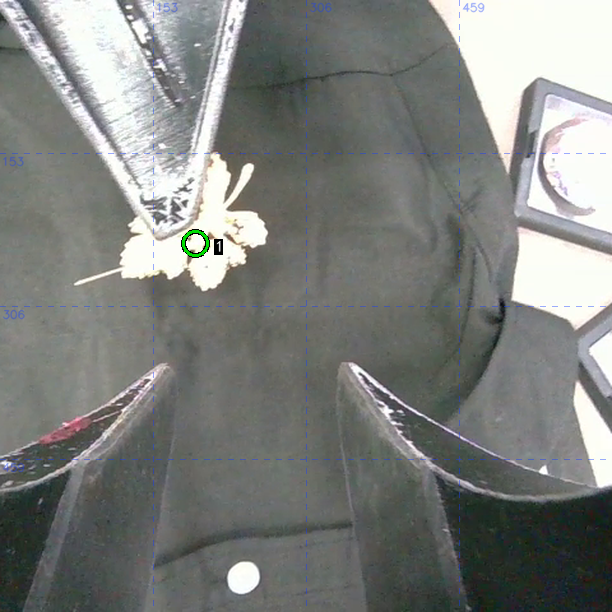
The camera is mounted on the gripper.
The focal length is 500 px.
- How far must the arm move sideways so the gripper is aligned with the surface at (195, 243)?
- left 1.8 cm
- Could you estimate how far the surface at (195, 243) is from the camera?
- roughly 14.7 cm
